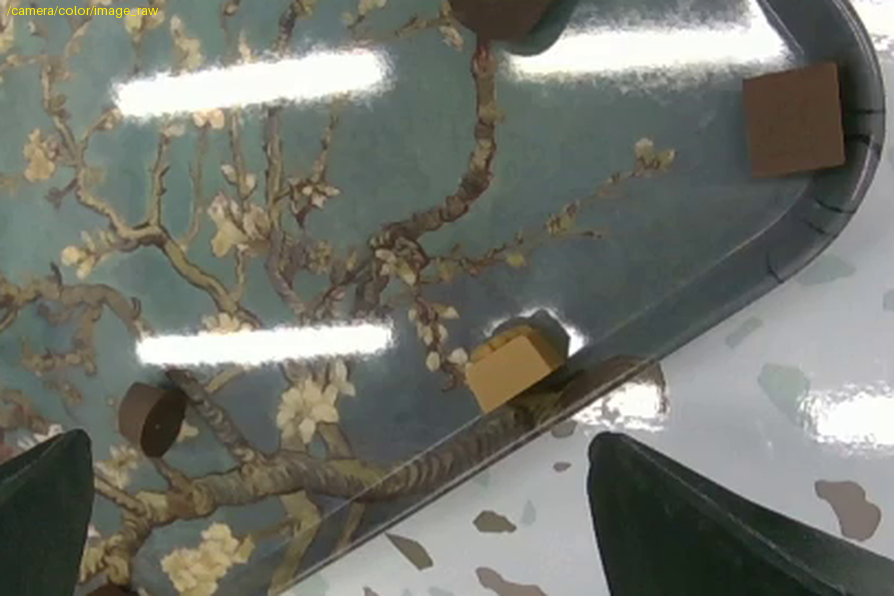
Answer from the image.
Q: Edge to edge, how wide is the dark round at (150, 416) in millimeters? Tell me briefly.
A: 23 mm or so.
